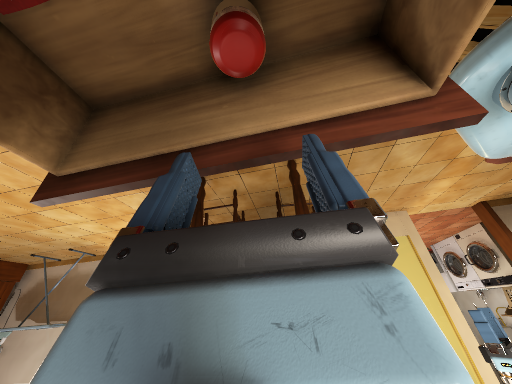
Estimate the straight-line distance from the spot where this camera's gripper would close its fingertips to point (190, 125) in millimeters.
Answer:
127

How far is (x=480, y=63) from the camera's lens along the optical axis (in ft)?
1.175

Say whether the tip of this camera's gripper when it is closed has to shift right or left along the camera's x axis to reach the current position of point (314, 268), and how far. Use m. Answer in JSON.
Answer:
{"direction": "right", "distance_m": 0.023}

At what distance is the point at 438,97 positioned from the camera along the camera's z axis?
0.625ft

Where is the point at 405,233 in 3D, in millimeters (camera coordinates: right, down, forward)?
(1651, 458, 2092)

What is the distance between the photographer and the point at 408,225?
84.11 inches

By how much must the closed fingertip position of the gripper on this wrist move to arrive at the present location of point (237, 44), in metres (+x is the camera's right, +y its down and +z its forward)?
(-0.013, -0.129, 0.047)

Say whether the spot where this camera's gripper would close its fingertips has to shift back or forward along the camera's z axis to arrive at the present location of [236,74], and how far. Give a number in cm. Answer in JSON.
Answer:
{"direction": "forward", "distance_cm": 7.4}

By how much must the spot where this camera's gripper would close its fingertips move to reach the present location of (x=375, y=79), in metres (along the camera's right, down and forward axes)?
(0.138, -0.098, 0.057)

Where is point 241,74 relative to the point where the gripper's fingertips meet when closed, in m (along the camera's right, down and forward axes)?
(-0.011, -0.114, 0.075)

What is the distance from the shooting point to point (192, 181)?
14.2 centimetres

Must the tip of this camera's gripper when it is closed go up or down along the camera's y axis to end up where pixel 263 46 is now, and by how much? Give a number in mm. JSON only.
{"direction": "up", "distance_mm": 132}

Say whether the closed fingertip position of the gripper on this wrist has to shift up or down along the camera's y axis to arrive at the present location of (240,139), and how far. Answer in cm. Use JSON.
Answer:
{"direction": "up", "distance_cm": 3.5}

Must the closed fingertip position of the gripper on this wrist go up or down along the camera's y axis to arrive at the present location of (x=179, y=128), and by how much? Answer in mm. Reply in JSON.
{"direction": "up", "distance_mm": 54}

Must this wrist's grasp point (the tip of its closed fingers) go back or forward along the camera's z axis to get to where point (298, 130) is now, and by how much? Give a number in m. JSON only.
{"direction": "forward", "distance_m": 0.056}

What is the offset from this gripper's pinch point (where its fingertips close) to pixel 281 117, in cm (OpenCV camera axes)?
(3.4, -5.6, 5.8)

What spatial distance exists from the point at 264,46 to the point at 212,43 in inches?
2.19

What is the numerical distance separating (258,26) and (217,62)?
0.055 metres

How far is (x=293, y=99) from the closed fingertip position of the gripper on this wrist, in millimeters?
118

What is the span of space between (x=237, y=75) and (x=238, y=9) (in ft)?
0.188
